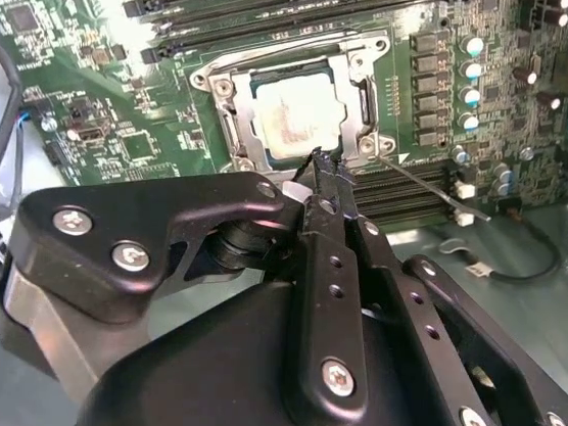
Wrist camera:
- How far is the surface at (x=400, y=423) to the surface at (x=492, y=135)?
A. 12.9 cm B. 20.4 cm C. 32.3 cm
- B
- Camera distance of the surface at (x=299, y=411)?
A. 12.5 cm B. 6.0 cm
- B
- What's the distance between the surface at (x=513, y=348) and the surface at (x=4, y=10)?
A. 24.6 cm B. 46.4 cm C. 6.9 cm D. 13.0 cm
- A
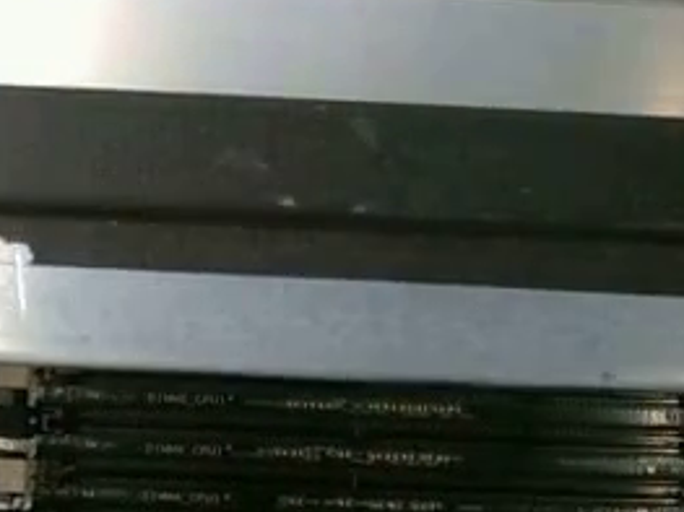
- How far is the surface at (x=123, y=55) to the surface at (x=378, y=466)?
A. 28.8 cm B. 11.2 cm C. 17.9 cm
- B
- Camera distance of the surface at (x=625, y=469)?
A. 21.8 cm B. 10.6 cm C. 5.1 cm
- A
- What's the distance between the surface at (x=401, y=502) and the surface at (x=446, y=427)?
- 1.8 cm.
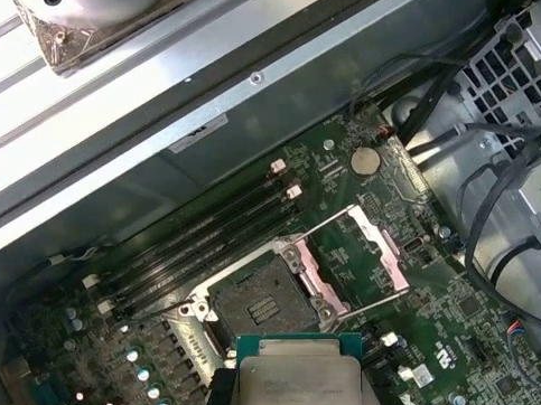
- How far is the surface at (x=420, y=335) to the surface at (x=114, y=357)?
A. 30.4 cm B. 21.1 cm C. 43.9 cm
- B
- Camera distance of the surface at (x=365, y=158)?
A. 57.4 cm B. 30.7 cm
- B
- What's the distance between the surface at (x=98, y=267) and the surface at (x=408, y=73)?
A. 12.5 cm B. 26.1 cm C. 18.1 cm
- B
